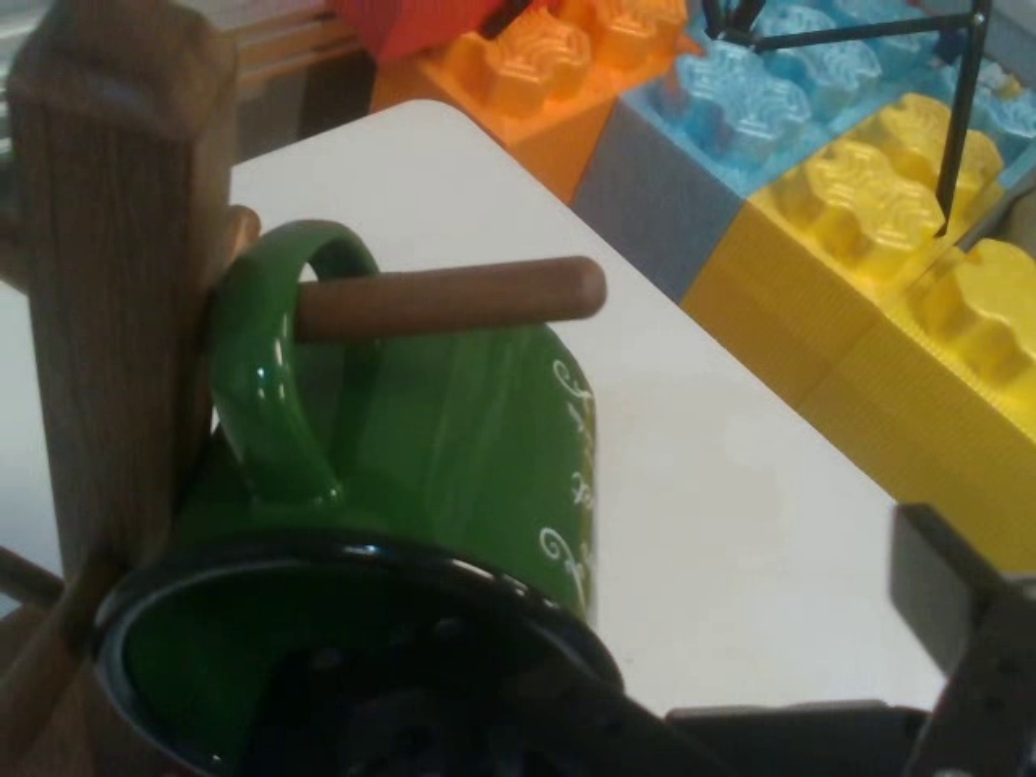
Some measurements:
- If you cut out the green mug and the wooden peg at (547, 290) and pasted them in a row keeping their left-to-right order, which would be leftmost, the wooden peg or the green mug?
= the green mug
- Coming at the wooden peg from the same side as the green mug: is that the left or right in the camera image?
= left
